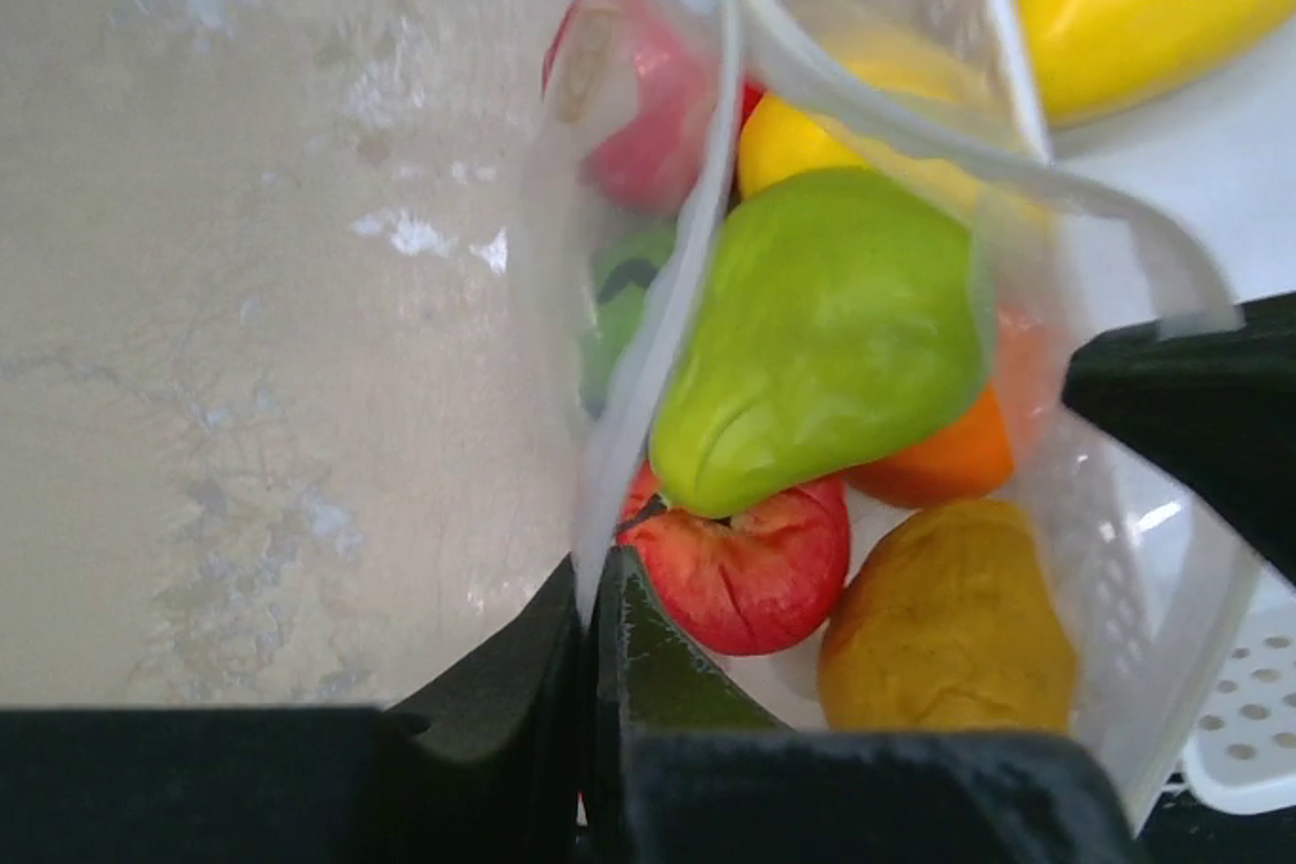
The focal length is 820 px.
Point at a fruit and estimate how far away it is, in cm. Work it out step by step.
Position in the image: (827, 330)
Endpoints: (673, 379), (978, 264)
Size in the image = sqrt((978 - 673)**2 + (379 - 264)**2) = 326 px
Physical size ~ 7.4 cm
Distance = focal length * physical size / size in the image = 820 * 7.4 / 326 = 18.6 cm
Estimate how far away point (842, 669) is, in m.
0.21
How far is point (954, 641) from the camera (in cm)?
20.2
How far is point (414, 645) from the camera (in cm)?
34.6
